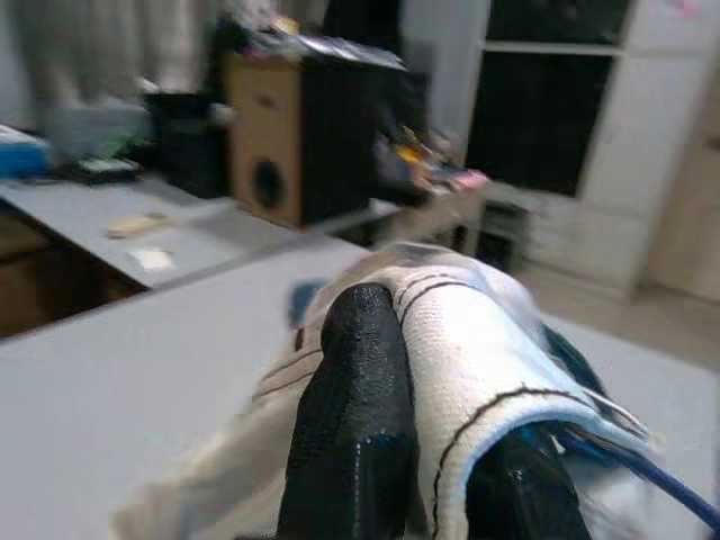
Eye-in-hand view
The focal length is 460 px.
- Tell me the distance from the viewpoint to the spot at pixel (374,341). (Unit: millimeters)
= 69
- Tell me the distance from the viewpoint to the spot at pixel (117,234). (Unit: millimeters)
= 911
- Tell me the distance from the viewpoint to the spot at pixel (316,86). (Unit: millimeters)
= 893
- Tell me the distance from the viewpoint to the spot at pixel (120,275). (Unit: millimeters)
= 801
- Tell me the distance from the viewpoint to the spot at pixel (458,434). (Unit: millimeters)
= 58
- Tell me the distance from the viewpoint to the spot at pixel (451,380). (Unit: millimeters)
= 63
